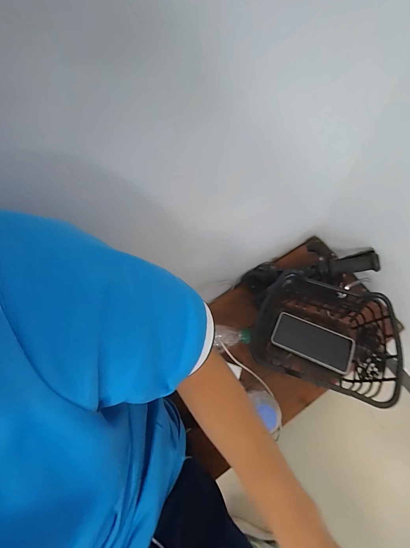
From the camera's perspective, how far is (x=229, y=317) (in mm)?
625

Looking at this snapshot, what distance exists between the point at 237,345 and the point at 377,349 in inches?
10.69

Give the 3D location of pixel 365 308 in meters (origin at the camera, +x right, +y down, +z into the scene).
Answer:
(0.338, 0.072, 0.544)

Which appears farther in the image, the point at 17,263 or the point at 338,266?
the point at 338,266

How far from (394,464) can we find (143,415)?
641mm

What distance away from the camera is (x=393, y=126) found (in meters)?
0.400

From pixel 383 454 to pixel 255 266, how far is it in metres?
0.535

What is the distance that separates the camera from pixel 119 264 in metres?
0.168

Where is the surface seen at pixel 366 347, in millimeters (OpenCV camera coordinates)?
(325, 145, 520)

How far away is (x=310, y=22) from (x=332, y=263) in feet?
1.410

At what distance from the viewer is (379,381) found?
457 millimetres

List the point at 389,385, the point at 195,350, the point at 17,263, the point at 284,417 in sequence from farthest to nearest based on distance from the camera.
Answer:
the point at 284,417 > the point at 389,385 > the point at 195,350 > the point at 17,263

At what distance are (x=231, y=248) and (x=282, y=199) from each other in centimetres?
13.2

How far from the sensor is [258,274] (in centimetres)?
63.2

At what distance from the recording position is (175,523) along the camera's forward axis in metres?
0.366

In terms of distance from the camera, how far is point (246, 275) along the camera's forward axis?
2.096ft

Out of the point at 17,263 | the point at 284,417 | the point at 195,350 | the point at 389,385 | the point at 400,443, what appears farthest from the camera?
the point at 400,443

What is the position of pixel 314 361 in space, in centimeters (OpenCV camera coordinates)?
(23.4, 18.4, 55.6)

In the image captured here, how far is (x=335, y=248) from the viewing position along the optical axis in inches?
25.60

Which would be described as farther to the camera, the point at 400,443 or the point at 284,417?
the point at 400,443

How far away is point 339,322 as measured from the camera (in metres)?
0.604

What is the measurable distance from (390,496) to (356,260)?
54.4cm

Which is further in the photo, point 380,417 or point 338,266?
point 380,417
